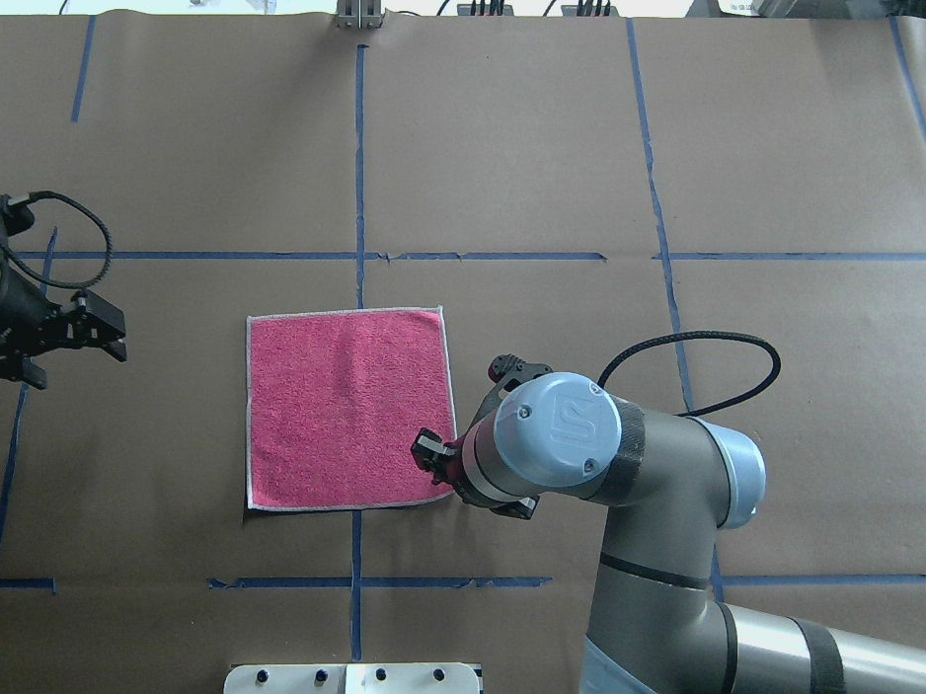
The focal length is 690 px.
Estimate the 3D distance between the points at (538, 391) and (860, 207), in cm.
74.6
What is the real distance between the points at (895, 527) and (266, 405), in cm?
73.6
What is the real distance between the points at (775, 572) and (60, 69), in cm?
113.2
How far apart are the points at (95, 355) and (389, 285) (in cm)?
37.5
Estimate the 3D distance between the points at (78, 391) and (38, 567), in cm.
20.1
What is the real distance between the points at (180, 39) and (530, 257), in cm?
60.7
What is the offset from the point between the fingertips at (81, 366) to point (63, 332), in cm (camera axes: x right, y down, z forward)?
1.8, -3.5, -8.1
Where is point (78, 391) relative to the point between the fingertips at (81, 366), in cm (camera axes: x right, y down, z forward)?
-4.9, 3.4, 10.7
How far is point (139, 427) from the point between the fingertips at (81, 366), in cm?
12.5
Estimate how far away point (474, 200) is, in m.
0.929
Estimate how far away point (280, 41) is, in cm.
102.2
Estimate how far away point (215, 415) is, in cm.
82.3
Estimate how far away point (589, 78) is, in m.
1.002
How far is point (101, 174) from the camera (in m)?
0.938
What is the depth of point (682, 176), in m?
0.942
